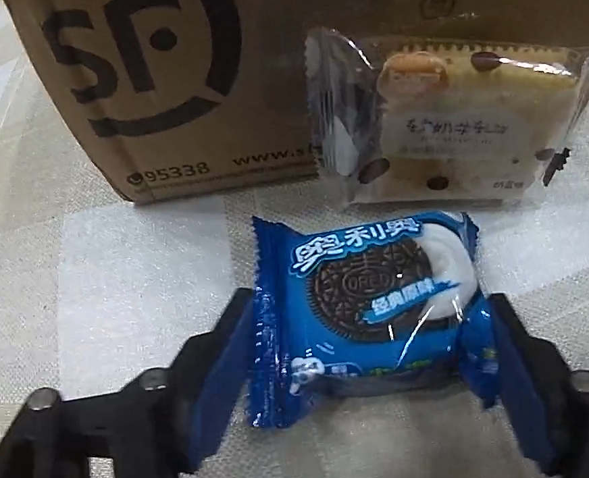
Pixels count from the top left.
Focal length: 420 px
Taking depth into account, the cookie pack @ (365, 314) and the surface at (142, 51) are 10.8 cm apart.
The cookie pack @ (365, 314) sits 12.9 cm from the camera.
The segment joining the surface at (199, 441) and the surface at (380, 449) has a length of 7.7 cm.
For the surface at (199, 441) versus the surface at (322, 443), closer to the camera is the surface at (199, 441).
